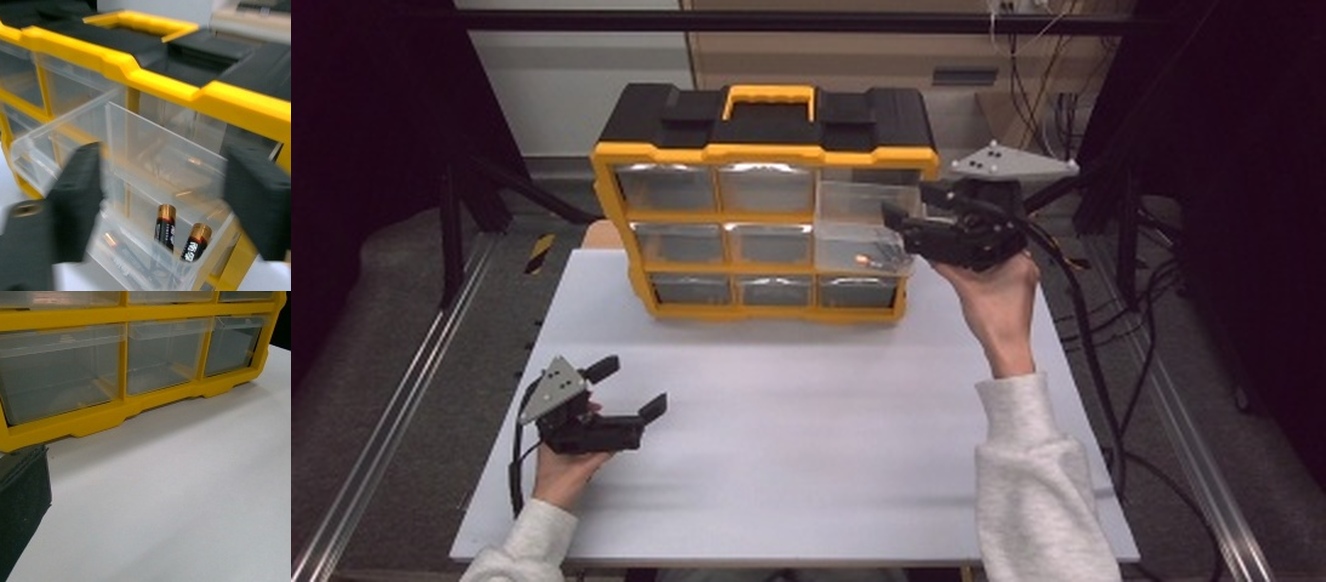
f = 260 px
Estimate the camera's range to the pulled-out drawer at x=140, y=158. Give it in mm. It's 205 millimeters away.
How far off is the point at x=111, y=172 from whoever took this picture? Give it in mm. The camera is 244 millimeters from the point at x=111, y=172.
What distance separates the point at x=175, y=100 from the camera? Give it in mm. 180 millimeters.
